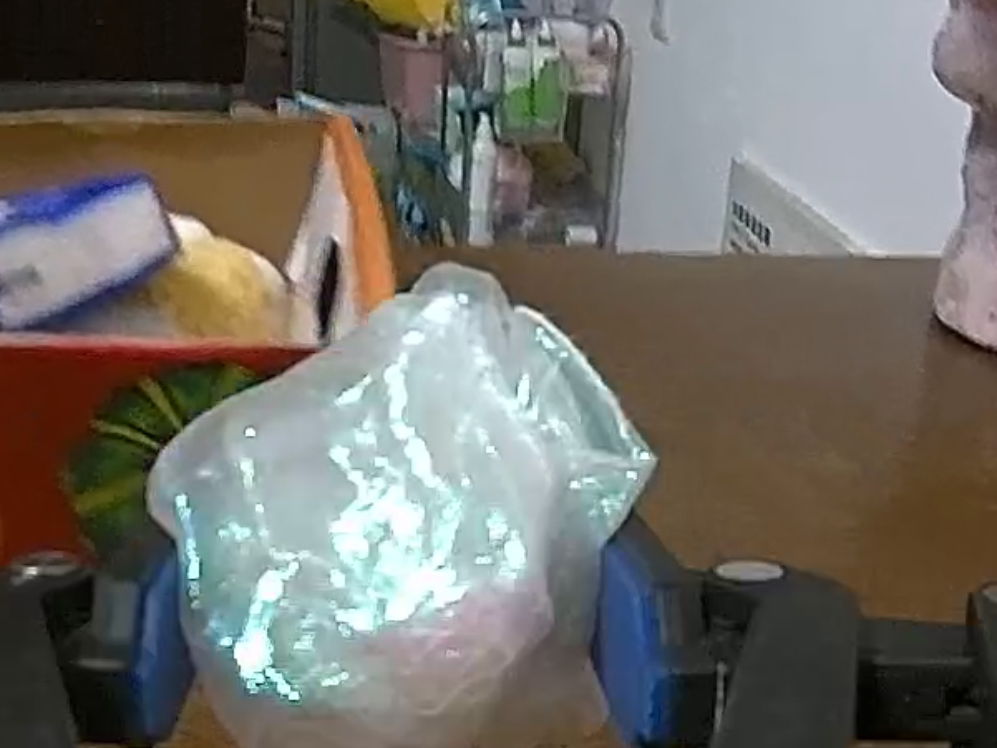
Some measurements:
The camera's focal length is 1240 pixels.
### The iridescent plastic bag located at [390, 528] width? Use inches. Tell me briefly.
I'd put it at 2.1 inches.

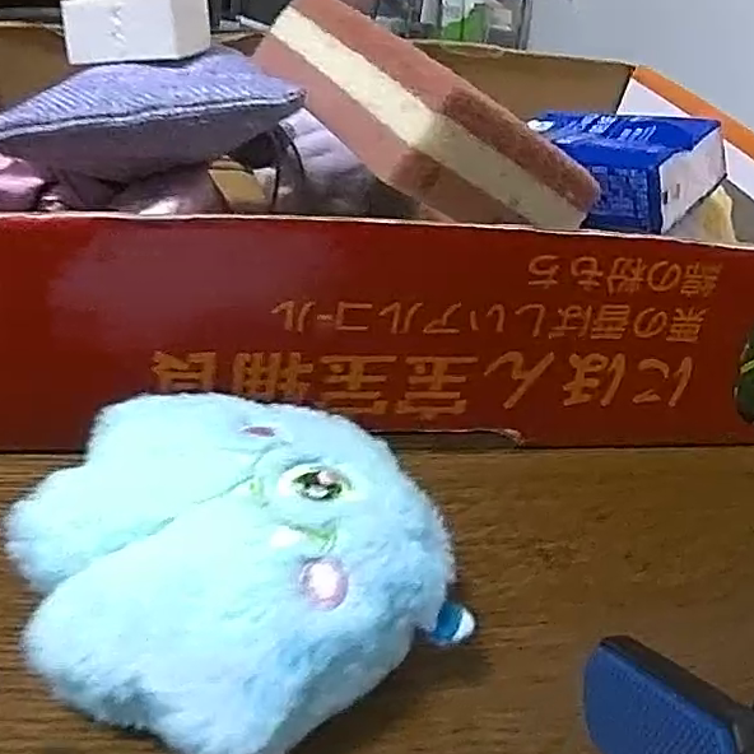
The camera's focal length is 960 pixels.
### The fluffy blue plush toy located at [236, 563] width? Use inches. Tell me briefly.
I'd put it at 3.3 inches.

